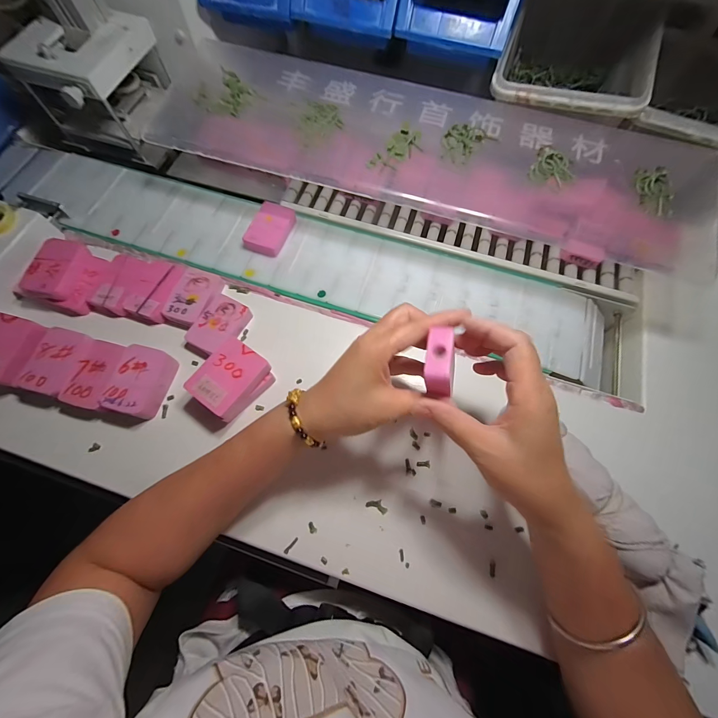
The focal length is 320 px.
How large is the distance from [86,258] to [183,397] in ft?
0.705

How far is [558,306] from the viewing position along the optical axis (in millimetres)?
396

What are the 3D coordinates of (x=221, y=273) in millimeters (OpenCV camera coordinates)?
(-171, -106, 402)

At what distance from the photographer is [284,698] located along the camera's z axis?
0.665ft

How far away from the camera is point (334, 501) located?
1.061ft

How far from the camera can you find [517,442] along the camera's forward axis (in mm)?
210

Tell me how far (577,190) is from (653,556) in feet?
1.320

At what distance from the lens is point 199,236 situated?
1.380 feet

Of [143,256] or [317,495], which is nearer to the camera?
[317,495]

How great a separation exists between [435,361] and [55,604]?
299 mm

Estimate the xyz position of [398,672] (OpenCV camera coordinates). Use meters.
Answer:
(0.029, 0.233, 0.240)

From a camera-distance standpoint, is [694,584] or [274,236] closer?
[694,584]

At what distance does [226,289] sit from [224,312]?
4.0 cm

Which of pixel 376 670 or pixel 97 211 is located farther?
pixel 97 211

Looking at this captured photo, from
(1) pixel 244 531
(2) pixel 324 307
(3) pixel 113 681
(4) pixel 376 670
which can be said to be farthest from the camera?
(2) pixel 324 307

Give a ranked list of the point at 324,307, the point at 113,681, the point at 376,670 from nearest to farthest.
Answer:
1. the point at 113,681
2. the point at 376,670
3. the point at 324,307

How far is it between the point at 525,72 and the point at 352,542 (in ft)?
2.124

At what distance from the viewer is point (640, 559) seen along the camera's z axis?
269 mm

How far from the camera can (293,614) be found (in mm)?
323

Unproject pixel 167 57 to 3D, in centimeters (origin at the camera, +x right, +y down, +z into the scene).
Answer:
(-26.5, -41.7, 44.6)

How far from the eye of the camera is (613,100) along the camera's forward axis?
340 millimetres

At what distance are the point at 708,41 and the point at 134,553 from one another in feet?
2.749

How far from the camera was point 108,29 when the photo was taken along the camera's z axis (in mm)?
396
